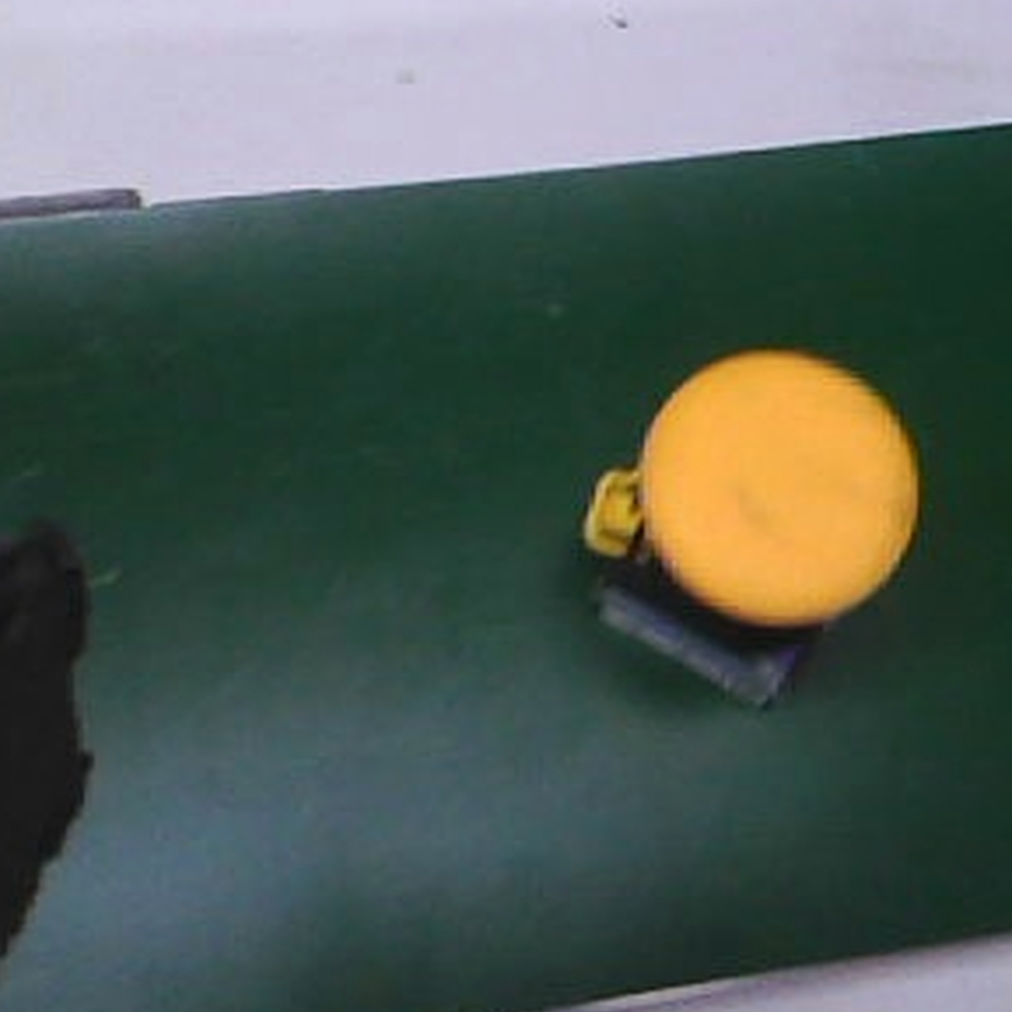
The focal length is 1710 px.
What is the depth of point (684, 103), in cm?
41.5
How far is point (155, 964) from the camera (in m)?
0.267
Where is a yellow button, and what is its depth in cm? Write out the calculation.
Pixel: (779, 467)
Endpoints: (779, 351), (779, 625)
Apparent size = 625 - 351 = 274 px
Real size: about 4.2 cm
Distance from the camera = focal length * real size / apparent size = 1710 * 4.2 / 274 = 26.2 cm
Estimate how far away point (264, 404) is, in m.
0.304
